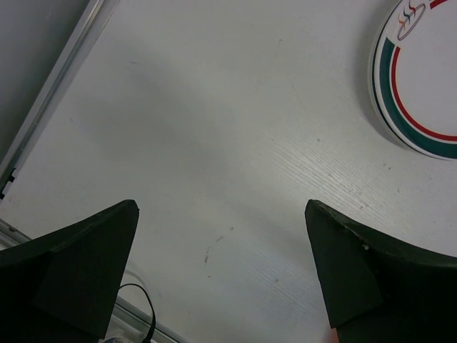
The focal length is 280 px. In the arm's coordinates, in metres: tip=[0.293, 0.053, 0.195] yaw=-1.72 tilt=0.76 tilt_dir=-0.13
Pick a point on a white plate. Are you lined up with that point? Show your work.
White plate: pixel (420, 86)
Where the gripper would land, going straight down: (229, 169)
Offset right in the picture ≈ 0.217 m
Offset up in the picture ≈ 0.095 m
Picture right, in the arm's axes = (cos(yaw), sin(yaw)) = (cos(-1.72), sin(-1.72)) = (-0.149, -0.989)
Picture up, in the arm's axes = (-sin(yaw), cos(yaw)) = (0.989, -0.149)
Move = offset right * picture right + offset up * picture up = 0.217 * (-0.149, -0.989) + 0.095 * (0.989, -0.149) = (0.062, -0.229) m
New position = tip + move = (0.293, 0.053) + (0.062, -0.229) = (0.355, -0.176) m
Length of the move = sqrt(0.062^2 + (-0.229)^2) = 0.237 m
Lined up (within 0.02 m)? 0.237 >= 0.02, so no
